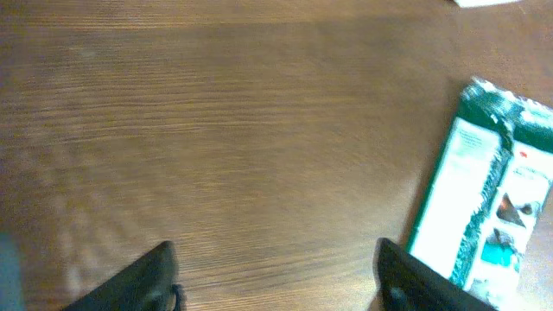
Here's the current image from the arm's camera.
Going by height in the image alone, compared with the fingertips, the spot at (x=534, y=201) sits higher.
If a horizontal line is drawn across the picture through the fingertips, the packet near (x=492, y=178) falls above it.
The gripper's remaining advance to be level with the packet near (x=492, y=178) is 20.1 cm.
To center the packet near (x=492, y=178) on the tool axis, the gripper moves 24.4 cm right and 8.9 cm down.
